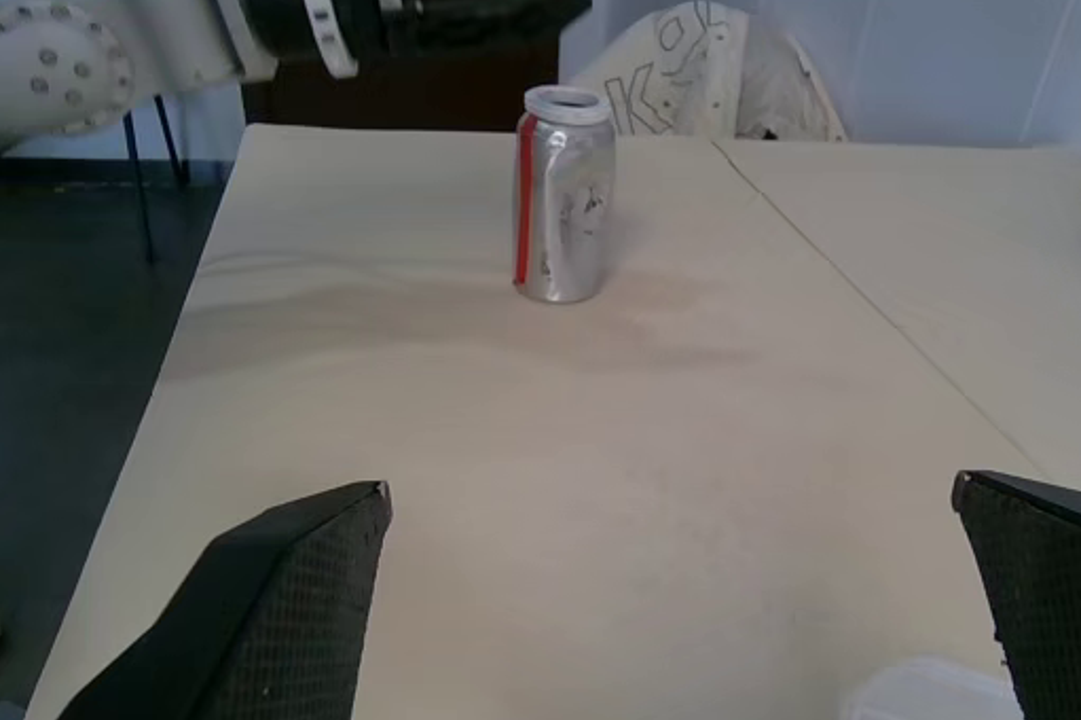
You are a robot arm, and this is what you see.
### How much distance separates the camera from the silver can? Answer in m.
0.425 m

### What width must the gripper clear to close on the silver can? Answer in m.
0.051 m

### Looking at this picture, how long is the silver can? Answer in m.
0.113 m

